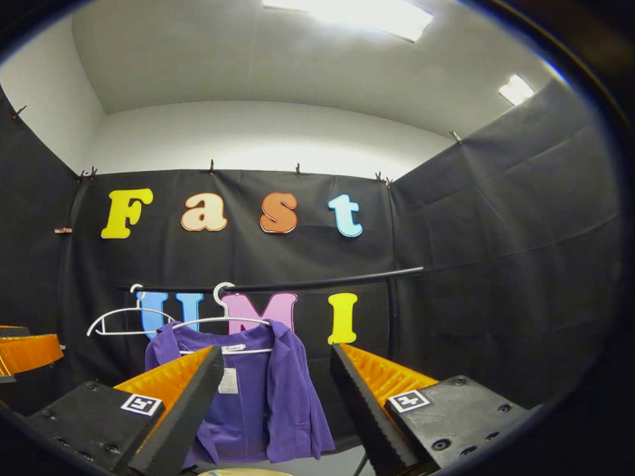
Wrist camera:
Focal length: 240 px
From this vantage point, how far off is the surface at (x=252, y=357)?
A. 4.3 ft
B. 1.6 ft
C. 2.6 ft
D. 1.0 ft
B.
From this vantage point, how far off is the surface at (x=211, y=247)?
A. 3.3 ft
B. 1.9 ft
A.
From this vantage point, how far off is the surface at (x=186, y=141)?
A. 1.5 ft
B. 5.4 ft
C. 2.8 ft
B.
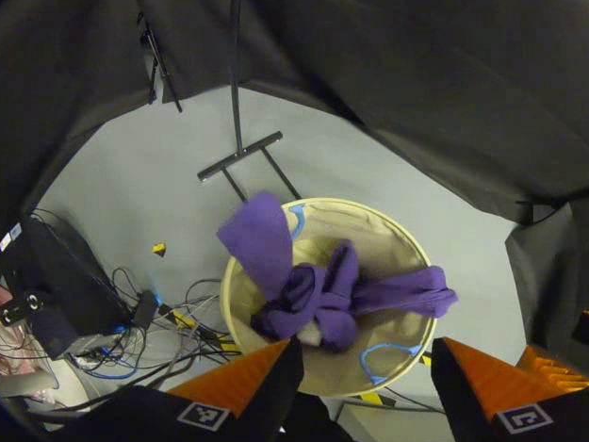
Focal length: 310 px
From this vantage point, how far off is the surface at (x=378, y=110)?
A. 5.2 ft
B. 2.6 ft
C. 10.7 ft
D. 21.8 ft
B.
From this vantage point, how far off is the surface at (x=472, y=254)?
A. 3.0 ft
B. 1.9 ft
A.
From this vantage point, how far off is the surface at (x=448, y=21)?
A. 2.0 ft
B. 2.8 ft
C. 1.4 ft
C.
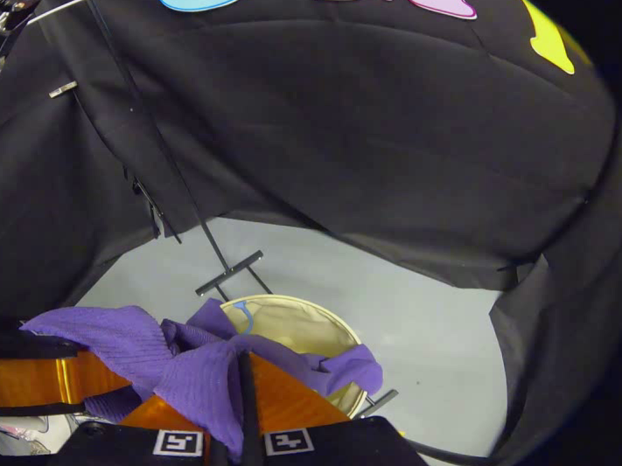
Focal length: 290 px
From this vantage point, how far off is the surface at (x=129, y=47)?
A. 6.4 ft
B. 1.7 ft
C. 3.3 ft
B.
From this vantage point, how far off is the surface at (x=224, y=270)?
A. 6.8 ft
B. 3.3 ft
B.
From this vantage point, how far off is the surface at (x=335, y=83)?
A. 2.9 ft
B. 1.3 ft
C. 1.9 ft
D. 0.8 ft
C.
